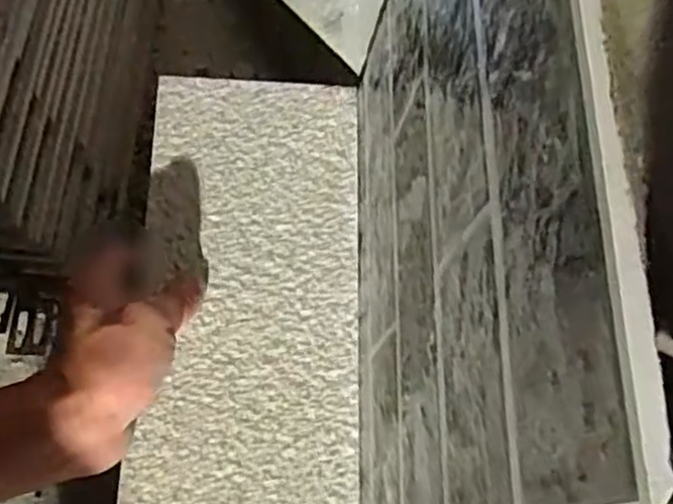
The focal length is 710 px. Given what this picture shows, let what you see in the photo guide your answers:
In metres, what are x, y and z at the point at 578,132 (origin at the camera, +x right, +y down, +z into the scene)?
(0.058, -0.029, 0.185)

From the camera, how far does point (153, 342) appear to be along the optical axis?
13.84 inches

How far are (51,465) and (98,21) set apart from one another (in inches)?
11.25

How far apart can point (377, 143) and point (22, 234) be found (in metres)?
0.201

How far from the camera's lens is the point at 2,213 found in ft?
1.084

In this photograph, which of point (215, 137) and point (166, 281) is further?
point (215, 137)

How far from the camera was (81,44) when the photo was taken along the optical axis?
16.61 inches

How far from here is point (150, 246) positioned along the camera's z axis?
1.394 ft

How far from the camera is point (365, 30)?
472 mm

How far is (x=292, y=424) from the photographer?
396mm

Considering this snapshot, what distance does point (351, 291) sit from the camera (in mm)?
434

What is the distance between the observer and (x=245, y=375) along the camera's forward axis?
403 mm

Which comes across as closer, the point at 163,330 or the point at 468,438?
the point at 468,438

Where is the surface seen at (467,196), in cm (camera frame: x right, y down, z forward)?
(4.5, -1.9, 26.1)

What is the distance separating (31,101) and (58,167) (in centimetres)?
4.8

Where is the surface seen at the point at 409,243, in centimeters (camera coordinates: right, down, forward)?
(3.2, -0.3, 33.5)

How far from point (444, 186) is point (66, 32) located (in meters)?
0.238

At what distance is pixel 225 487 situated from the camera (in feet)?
1.235

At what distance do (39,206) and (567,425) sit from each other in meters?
0.291

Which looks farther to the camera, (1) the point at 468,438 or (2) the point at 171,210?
(2) the point at 171,210

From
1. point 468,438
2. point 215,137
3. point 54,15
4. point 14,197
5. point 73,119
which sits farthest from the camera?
point 215,137

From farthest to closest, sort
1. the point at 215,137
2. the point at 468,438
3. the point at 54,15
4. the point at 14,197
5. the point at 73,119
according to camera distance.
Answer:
the point at 215,137, the point at 73,119, the point at 54,15, the point at 14,197, the point at 468,438

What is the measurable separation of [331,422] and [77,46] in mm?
265
